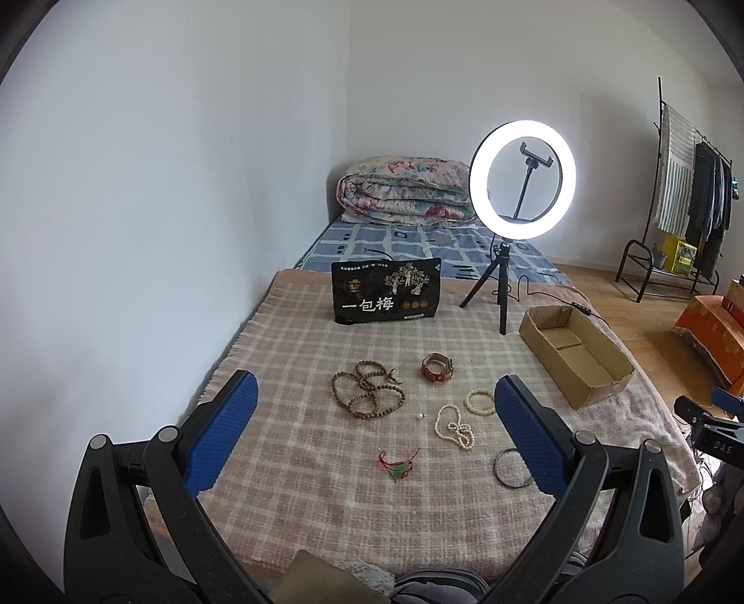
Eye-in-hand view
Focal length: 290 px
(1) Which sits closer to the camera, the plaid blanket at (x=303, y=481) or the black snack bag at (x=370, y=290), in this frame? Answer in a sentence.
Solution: When the plaid blanket at (x=303, y=481) and the black snack bag at (x=370, y=290) are compared by distance to the camera, the closer is the plaid blanket.
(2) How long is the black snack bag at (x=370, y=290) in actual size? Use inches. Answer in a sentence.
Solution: A ruler laid along the black snack bag at (x=370, y=290) would read about 9.3 inches.
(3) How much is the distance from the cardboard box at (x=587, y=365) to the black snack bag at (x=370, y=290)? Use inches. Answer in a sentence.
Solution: Going straight from the cardboard box at (x=587, y=365) to the black snack bag at (x=370, y=290) covers 20.3 inches.
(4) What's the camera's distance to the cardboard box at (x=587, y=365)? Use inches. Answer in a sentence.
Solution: Along the camera's viewing axis, the cardboard box at (x=587, y=365) is 18.9 inches out.
